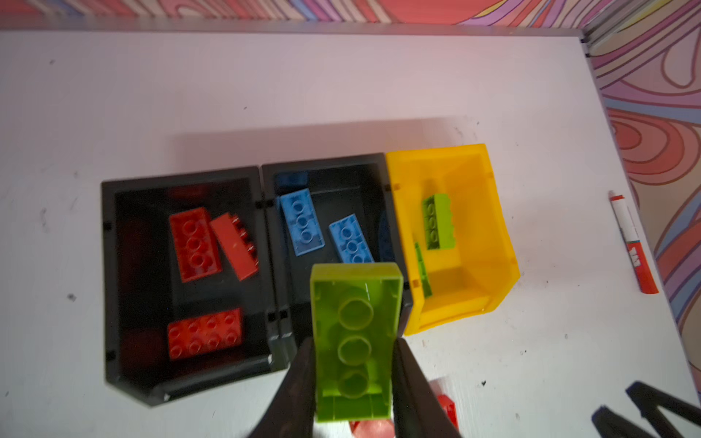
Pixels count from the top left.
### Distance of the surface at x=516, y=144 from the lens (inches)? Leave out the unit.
15.1

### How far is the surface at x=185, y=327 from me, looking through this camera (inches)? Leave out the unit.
9.3

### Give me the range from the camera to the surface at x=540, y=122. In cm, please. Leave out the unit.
40.3

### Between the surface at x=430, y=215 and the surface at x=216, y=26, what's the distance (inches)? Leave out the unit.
14.7

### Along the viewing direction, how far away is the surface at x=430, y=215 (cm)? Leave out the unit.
31.5

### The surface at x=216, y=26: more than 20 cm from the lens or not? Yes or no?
Yes

